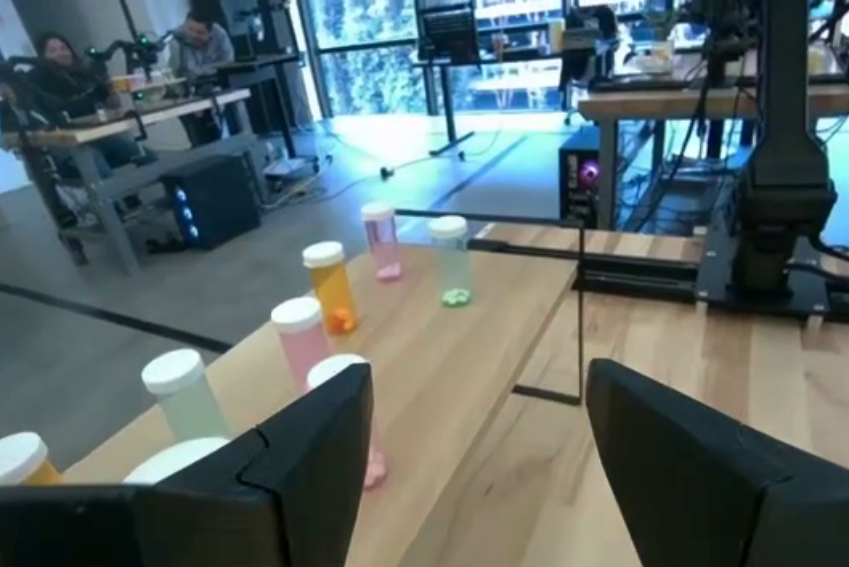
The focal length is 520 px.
Operator: A curtain drawn across the picture starting from the right side would cover which first, the pink bottle @ (299, 312) or the white cap @ (5, 463)?
Robot: The pink bottle
Operator: With a barrier placed midway between the pink bottle @ (299, 312) and the white cap @ (5, 463), which side of it in the image, left or right, would the arm reach to grab the pink bottle @ (299, 312)?
Robot: Right
